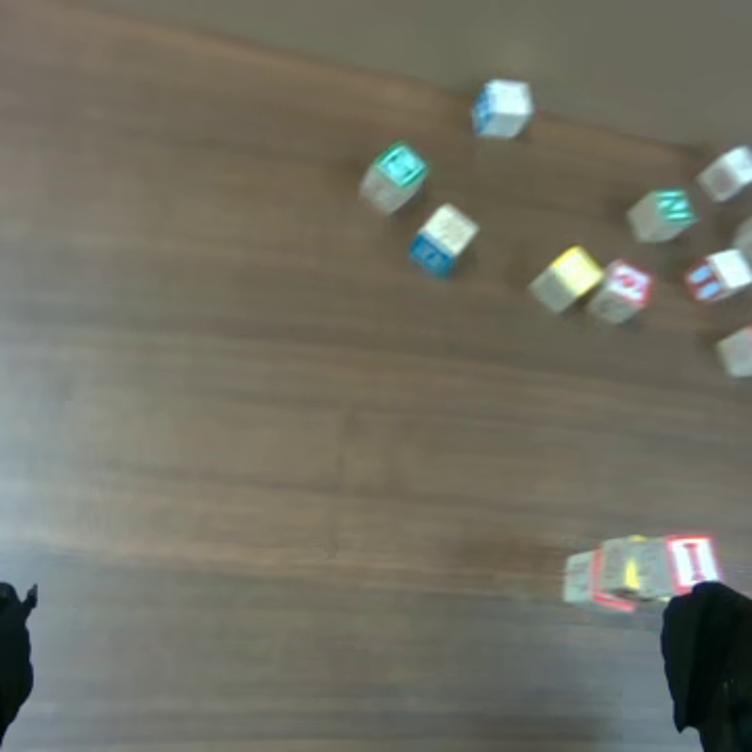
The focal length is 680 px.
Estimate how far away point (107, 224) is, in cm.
43.1
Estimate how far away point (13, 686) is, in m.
0.092
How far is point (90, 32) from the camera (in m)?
0.479
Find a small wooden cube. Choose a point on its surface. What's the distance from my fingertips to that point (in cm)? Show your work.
Where the fingertips would meet: at (350, 617), depth ~ 9.5 cm
Small wooden cube: at (571, 274), depth ~ 47.2 cm
Forward = object depth - fingertip depth = 47.2 - 9.5 = 37.7 cm
Right of the fingertips ~ 15.0 cm
Down from the fingertips ~ -10.5 cm
Distance = sqrt(forward**2 + right**2 + down**2) = sqrt(37.7**2 + 15.0**2 + (-10.5)**2) = 41.9 cm
